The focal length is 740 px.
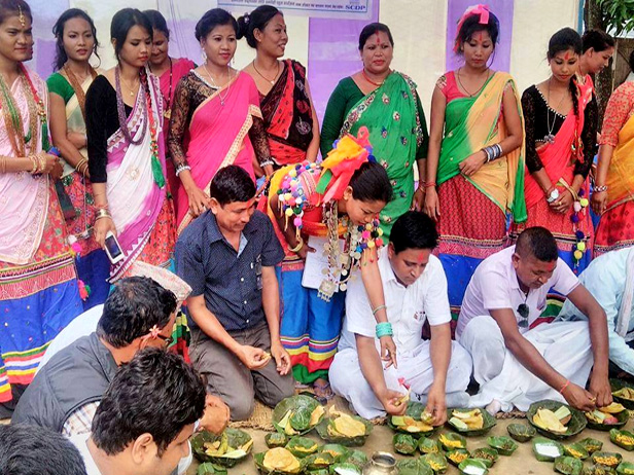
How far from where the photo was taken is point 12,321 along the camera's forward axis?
3553mm

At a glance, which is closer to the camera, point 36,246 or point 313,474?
point 313,474

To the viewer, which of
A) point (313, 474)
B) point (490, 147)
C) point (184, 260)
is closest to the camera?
point (313, 474)

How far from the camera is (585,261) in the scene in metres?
4.49

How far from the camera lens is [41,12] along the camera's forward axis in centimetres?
431

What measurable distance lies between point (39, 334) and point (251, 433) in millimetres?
1128

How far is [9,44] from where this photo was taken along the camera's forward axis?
338 cm

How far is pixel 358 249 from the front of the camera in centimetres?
367

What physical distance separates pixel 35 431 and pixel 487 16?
3421mm

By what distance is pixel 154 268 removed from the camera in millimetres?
3170

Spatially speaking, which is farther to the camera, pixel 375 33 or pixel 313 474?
pixel 375 33

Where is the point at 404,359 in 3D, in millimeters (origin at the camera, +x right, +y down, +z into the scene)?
(439, 608, 3680)

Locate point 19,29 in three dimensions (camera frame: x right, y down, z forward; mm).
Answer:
(-1320, -925, 3374)

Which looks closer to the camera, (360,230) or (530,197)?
(360,230)

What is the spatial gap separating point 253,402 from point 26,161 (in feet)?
5.06

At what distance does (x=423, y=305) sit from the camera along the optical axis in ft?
12.1

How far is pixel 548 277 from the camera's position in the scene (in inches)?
140

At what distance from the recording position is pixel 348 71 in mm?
5000

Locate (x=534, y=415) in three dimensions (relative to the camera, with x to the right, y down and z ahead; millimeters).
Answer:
(1025, 842, 3446)

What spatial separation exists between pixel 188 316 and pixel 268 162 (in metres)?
0.95

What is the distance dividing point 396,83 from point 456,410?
6.00ft

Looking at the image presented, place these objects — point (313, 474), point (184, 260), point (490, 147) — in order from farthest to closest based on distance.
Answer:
point (490, 147) > point (184, 260) > point (313, 474)

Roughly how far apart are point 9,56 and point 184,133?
94 cm
